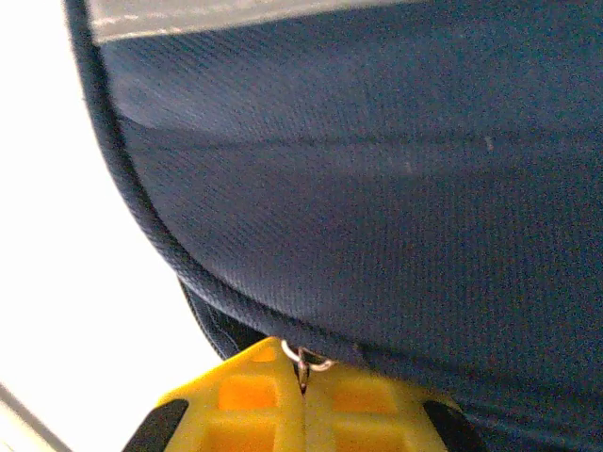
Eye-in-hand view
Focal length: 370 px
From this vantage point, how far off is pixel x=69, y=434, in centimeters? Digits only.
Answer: 23.9
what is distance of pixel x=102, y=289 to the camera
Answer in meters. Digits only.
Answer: 0.213
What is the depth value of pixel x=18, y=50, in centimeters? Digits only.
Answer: 20.5
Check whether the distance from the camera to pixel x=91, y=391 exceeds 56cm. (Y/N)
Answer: N.
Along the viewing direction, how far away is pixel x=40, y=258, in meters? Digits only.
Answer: 0.225
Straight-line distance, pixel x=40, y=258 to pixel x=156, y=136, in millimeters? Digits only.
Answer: 155
